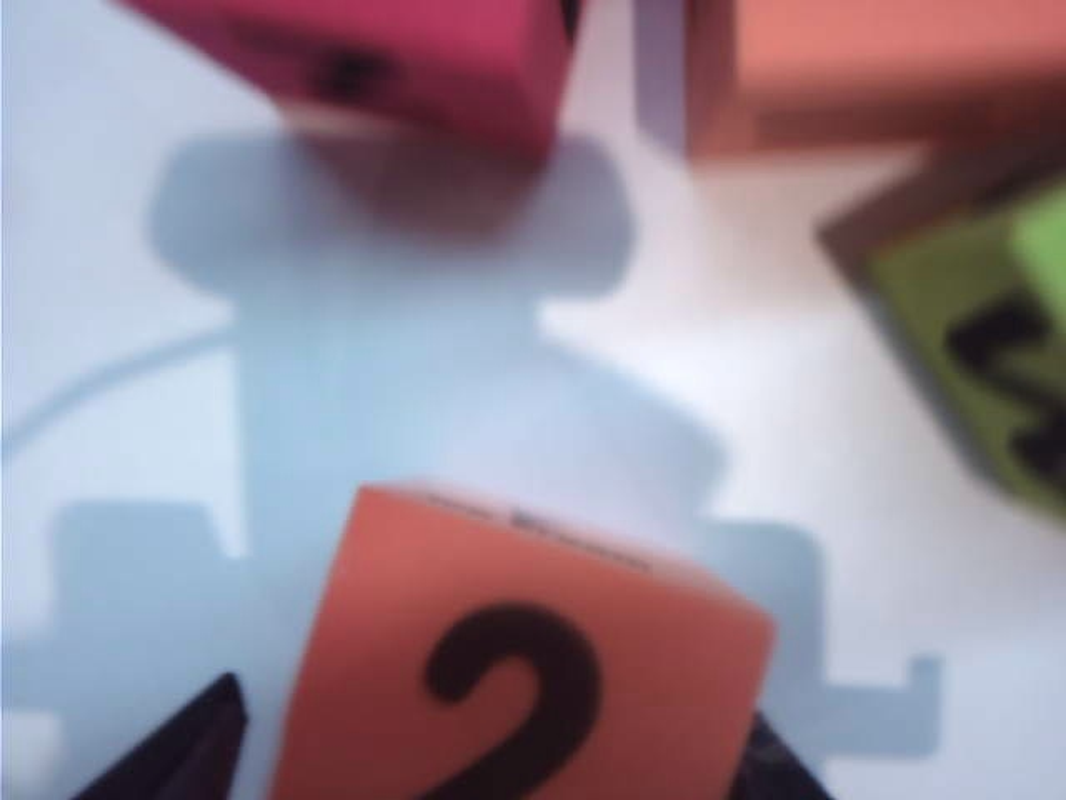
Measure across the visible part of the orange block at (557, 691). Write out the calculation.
Real span: about 4.5 cm
Endpoints: (312, 637), (746, 733)
Apparent span = sqrt((746 - 312)^2 + (733 - 637)^2) = 444 px
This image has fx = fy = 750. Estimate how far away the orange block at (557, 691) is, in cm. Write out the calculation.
Depth = focal length * real span / apparent span = 750 * 4.5 / 444 = 7.6 cm
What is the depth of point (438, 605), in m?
0.077
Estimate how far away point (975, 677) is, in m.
0.132
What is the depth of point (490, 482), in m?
0.136
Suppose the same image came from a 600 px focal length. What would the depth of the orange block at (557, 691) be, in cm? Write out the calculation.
Depth = focal length * real span / apparent span = 600 * 4.5 / 444 = 6.1 cm
